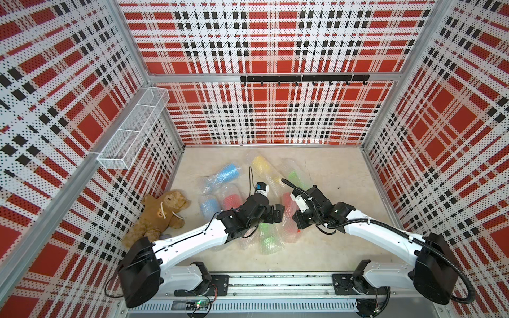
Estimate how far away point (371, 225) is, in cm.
51.4
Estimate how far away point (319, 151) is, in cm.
123.6
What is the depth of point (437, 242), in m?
0.43
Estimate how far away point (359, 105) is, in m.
1.06
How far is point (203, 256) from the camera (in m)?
0.82
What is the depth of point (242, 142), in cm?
128.9
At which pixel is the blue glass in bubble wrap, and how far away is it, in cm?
(230, 171), 101.0 cm
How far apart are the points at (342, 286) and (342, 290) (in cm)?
1.3
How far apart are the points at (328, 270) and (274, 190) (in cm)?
40.7
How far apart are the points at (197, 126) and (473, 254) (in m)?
1.31
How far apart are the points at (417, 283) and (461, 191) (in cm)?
42.9
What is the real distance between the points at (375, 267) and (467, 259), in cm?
33.0
